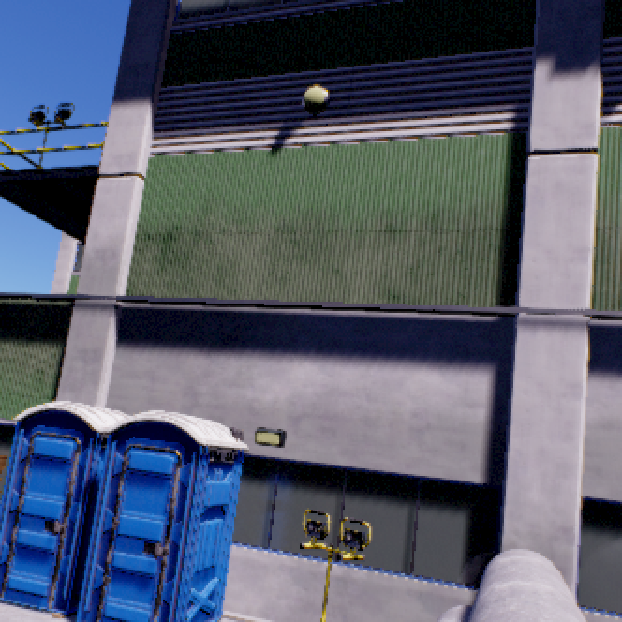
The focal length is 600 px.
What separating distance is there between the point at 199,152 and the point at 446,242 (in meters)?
5.13

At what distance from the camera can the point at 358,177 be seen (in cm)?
1053

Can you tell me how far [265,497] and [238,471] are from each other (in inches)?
32.6

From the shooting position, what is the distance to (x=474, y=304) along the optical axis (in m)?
9.31

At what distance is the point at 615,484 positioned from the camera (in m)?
8.04

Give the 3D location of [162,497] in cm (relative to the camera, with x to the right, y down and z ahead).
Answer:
(-201, 253, 783)

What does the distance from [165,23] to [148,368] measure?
7.06m

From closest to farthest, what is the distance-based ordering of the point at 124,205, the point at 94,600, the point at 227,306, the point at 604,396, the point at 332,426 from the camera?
the point at 94,600 → the point at 604,396 → the point at 332,426 → the point at 227,306 → the point at 124,205

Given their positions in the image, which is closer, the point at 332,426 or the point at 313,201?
the point at 332,426

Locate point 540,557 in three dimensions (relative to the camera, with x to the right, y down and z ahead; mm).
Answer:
(2913, 3155, 7417)

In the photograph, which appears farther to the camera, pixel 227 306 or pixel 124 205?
pixel 124 205

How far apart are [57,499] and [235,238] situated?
17.3 feet

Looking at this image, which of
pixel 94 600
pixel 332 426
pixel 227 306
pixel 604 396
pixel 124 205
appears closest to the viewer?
pixel 94 600

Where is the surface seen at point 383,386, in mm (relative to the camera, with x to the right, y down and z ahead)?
(1131, 1235, 9395)

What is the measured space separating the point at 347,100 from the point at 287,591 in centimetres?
837

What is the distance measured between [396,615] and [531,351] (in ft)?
14.1

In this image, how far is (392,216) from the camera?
10.1 m

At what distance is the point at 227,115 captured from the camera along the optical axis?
11.8 metres

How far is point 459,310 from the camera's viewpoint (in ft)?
29.8

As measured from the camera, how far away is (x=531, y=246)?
908 cm

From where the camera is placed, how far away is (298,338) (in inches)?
396

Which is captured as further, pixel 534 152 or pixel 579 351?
pixel 534 152

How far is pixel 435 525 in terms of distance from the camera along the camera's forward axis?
8.70 metres
